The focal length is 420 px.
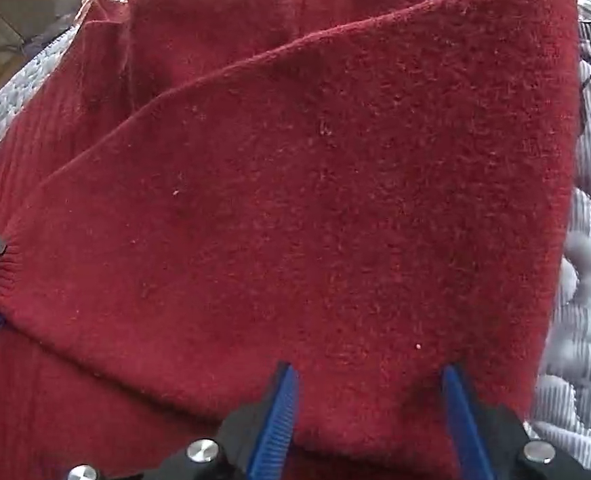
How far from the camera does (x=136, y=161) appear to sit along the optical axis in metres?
0.196

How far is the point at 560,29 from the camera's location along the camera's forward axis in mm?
103

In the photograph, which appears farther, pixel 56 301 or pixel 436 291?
pixel 56 301

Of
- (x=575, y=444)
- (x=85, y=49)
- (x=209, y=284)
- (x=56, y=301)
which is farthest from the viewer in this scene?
(x=85, y=49)

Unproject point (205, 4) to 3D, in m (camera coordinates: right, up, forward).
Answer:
(-0.050, 0.118, 0.183)

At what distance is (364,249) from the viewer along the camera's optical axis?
135 millimetres

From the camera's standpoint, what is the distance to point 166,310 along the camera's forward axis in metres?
0.174

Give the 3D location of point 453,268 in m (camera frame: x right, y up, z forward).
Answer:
(0.047, -0.008, 0.118)

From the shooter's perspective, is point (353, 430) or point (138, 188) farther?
point (138, 188)

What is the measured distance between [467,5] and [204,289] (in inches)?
5.69

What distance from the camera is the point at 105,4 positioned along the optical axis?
278 millimetres

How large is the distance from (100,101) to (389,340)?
0.244 metres

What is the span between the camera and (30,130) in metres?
0.309

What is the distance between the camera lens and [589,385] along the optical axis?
10.4cm

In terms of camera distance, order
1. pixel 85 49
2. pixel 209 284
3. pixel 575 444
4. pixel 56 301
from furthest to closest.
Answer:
pixel 85 49 > pixel 56 301 > pixel 209 284 > pixel 575 444

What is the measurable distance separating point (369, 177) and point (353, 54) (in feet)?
0.155

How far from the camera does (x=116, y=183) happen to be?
0.204 metres

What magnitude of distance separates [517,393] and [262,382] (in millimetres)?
85

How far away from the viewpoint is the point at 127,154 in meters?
0.201

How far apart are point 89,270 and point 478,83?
0.663 ft

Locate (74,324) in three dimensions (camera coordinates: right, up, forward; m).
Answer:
(-0.122, -0.042, 0.201)

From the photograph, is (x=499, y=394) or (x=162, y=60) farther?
(x=162, y=60)
